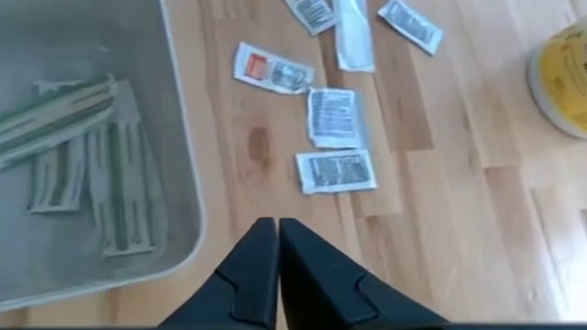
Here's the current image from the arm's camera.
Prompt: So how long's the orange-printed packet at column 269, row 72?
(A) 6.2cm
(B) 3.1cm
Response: A

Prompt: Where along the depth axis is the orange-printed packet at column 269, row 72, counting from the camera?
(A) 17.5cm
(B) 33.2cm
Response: B

